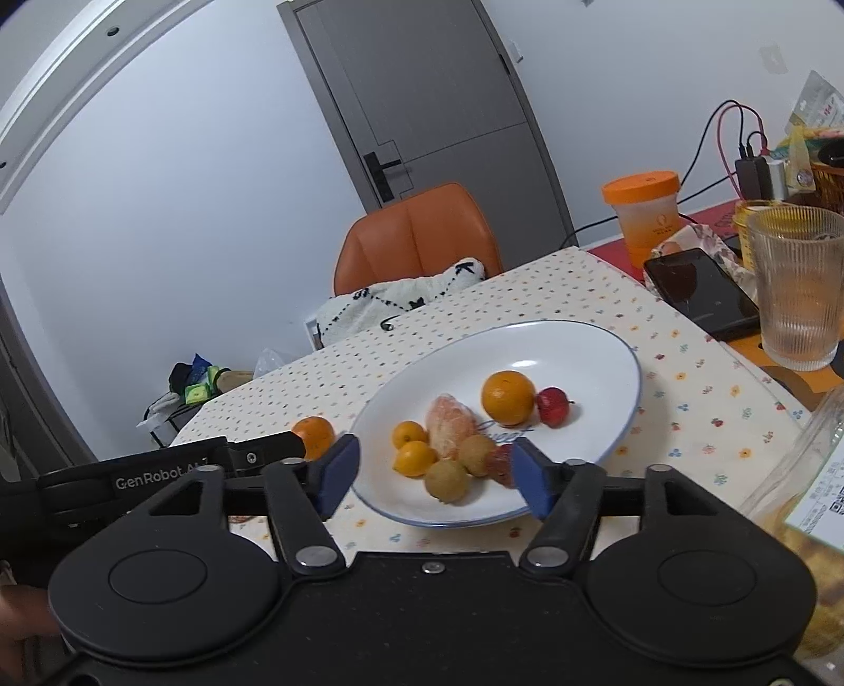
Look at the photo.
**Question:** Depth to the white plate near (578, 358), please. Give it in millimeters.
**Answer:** 280 mm

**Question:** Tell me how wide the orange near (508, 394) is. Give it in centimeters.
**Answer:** 3.6 cm

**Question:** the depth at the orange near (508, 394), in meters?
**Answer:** 0.258 m

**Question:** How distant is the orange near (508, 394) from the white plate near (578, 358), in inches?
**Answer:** 2.6 in

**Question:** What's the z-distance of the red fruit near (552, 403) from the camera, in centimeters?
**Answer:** 24.6 cm

